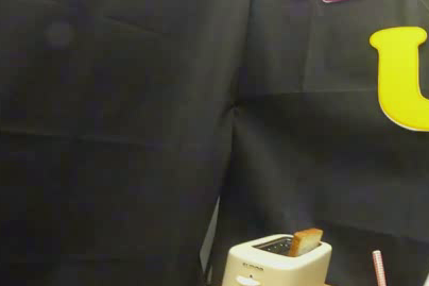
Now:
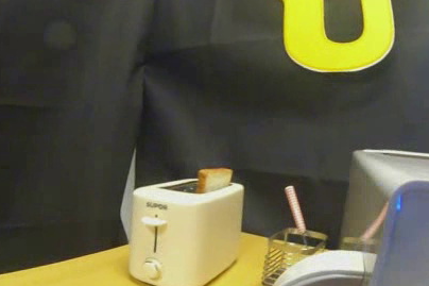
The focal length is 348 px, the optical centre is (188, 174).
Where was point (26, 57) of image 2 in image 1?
[118, 95]
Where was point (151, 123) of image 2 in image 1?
[239, 167]
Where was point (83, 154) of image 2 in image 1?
[170, 193]
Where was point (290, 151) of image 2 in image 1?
[376, 207]
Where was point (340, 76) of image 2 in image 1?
out of view
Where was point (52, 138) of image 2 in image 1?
[141, 176]
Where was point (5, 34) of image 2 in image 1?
[98, 70]
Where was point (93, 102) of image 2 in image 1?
[184, 142]
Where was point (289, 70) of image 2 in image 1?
[381, 124]
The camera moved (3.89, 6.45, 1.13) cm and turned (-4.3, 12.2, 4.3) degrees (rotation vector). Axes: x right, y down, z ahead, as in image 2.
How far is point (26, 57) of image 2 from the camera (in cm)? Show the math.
Match in image 1: (118, 95)
Lens distortion: too large to triangulate
Depth ≈ 77.0 cm
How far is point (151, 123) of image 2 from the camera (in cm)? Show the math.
Match in image 1: (239, 167)
Lens distortion: too large to triangulate
Depth ≈ 103.9 cm
